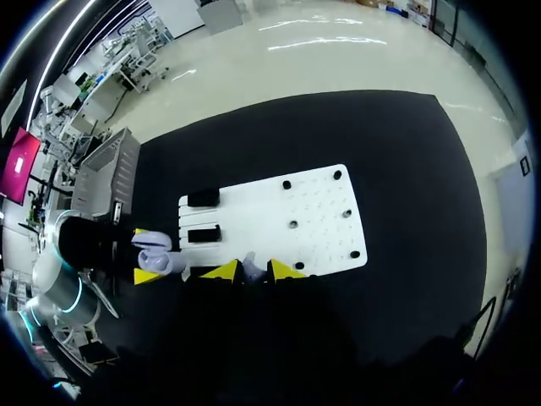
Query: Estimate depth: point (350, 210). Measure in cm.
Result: 22.9
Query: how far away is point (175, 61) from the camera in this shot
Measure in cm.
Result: 222.6
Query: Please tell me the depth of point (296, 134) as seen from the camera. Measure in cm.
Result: 30.1
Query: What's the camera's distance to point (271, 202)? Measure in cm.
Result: 27.0
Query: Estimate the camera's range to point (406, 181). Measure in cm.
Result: 22.9
